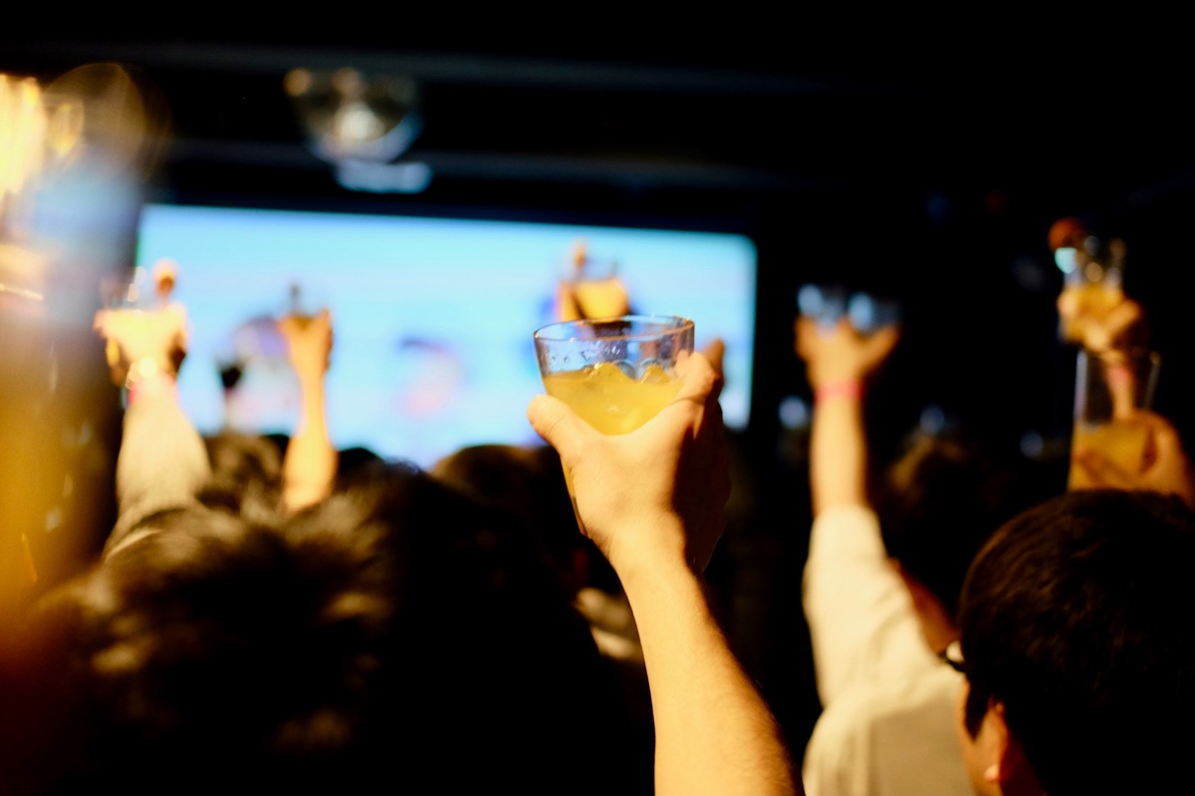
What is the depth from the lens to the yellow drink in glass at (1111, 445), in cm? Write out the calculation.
Edge pixels: (1071, 453), (1145, 453)
Real size across the view ≈ 12.5 cm
Apparent size = 1145 − 1071 = 74 px
Focal length ≈ 840 px
Depth = focal length × real size / apparent size = 840 × 12.5 / 74 = 141.9 cm
